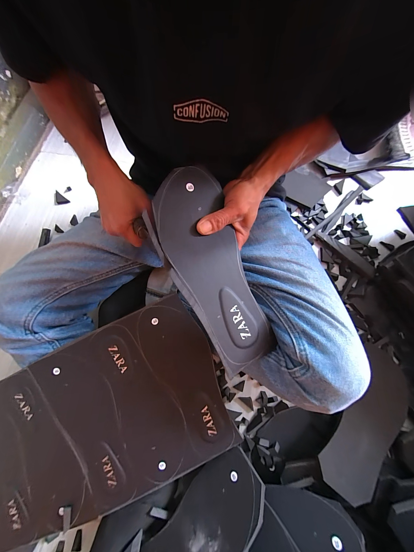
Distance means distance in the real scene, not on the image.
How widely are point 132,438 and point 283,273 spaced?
34.7 centimetres

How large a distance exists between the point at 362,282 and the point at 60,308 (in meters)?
0.627

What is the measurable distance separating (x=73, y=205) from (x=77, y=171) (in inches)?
4.32

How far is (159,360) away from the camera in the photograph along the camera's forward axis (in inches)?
13.23

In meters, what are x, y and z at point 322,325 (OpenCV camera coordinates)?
(0.135, 0.058, 0.246)

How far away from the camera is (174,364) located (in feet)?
1.100

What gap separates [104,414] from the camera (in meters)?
0.333

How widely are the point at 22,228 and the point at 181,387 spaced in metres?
0.599

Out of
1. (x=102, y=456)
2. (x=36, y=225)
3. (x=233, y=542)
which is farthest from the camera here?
(x=36, y=225)

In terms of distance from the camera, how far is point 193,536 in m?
0.299

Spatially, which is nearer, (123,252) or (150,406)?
(150,406)

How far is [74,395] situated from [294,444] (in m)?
0.392

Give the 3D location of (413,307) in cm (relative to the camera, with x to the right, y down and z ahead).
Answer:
(40.2, 6.2, 41.1)

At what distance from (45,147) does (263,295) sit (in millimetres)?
805

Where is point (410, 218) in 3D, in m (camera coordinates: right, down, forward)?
(0.405, -0.115, 0.420)

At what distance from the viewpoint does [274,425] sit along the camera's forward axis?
40.4cm

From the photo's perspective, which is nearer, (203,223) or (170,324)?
(203,223)

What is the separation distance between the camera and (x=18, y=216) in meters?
0.583

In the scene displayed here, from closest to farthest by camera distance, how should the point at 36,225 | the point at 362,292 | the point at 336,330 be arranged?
the point at 336,330, the point at 362,292, the point at 36,225

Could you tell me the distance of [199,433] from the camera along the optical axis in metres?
0.334

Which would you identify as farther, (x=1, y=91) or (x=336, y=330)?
(x=1, y=91)

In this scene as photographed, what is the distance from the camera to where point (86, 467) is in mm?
331

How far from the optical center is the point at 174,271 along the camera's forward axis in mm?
253
